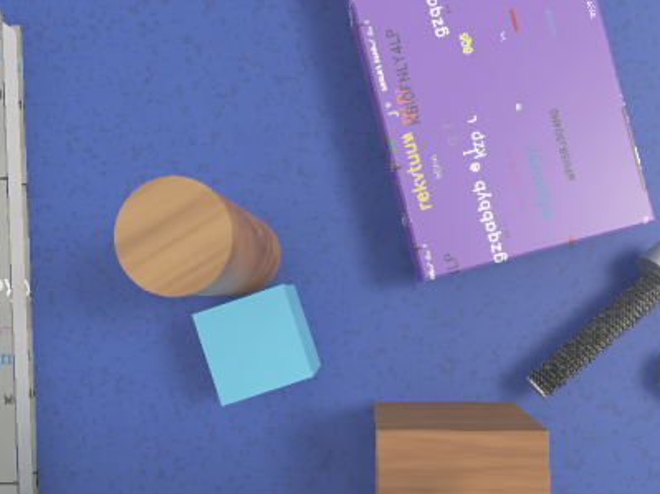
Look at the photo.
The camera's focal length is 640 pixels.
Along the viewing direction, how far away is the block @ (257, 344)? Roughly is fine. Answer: 183 millimetres
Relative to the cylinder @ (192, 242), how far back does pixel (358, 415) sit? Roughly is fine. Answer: 67 millimetres
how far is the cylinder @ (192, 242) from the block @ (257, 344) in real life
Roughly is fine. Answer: 52 millimetres
